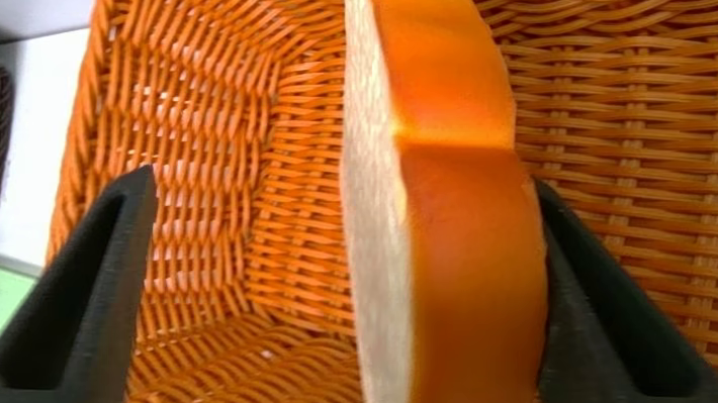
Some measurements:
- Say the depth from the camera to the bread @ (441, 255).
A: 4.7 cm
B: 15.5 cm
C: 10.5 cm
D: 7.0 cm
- C
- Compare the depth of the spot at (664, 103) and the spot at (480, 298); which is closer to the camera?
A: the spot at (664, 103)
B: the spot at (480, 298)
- B
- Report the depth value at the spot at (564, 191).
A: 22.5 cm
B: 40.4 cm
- A
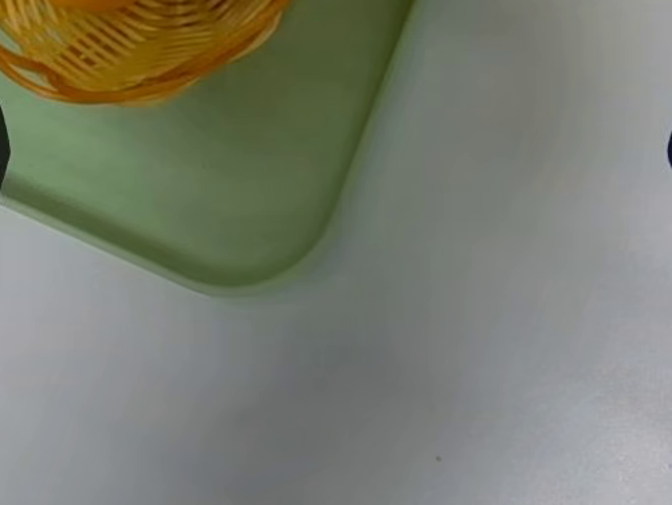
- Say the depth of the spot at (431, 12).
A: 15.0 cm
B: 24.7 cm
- B
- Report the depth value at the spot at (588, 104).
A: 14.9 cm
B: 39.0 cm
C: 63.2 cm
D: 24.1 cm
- D
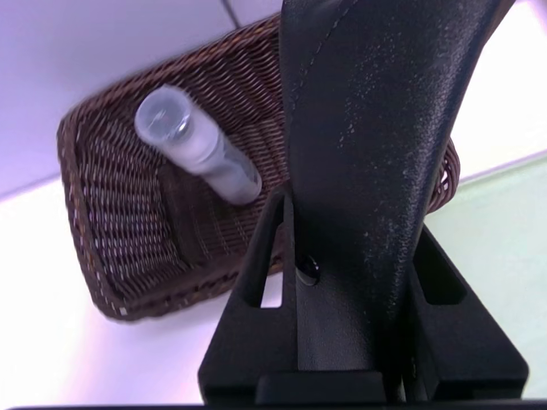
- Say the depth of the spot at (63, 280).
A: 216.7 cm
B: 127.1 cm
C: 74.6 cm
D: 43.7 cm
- D
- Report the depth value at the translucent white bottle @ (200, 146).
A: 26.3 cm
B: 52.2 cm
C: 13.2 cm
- A
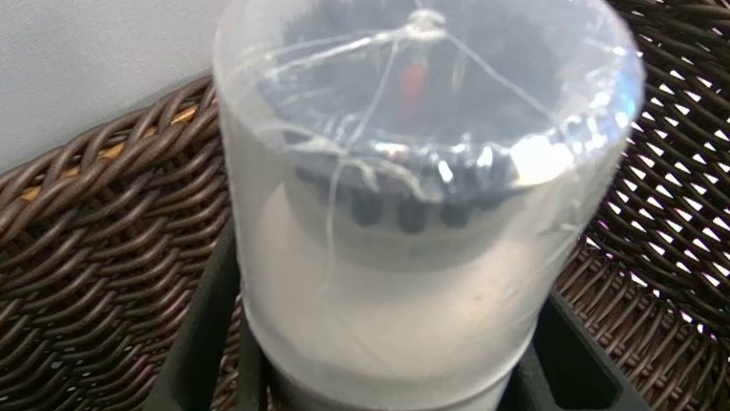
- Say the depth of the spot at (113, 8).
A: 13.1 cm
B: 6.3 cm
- A
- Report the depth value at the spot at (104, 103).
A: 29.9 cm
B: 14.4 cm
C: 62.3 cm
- B
